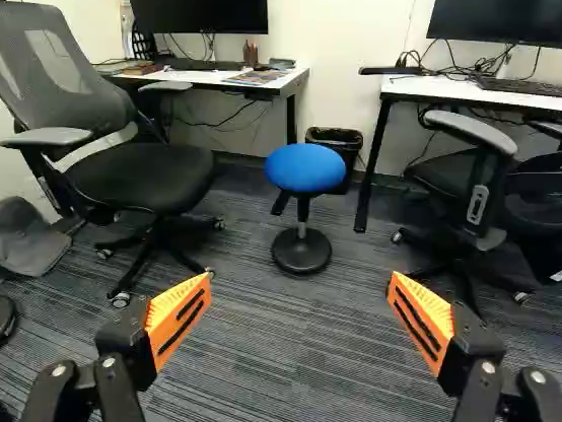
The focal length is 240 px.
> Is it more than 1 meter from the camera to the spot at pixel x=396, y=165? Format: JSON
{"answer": true}
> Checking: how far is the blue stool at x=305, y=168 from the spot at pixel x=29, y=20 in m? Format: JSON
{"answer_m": 1.04}
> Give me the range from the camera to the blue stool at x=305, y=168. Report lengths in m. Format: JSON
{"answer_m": 0.90}
